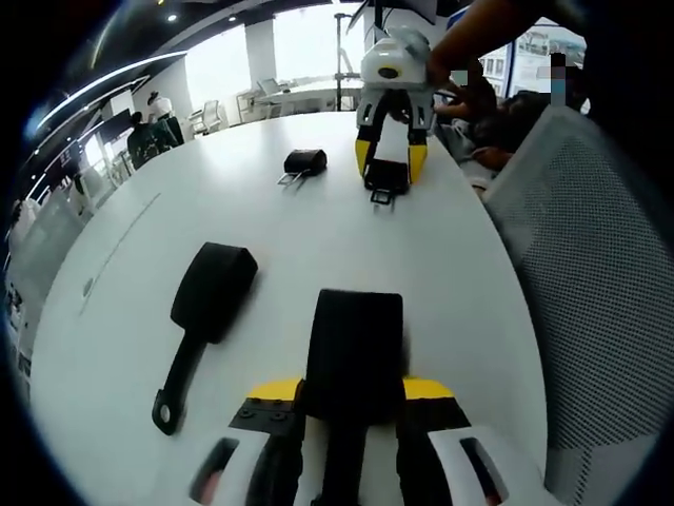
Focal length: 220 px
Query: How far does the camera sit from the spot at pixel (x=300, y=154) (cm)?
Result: 26.6 cm.
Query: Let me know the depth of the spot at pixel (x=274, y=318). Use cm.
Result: 15.0 cm.
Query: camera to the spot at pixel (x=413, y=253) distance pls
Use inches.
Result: 7.2 in.
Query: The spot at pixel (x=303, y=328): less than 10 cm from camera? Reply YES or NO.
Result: NO.
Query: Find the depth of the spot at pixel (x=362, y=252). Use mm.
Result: 186 mm.
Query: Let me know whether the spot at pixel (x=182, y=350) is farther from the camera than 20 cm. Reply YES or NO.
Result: NO.
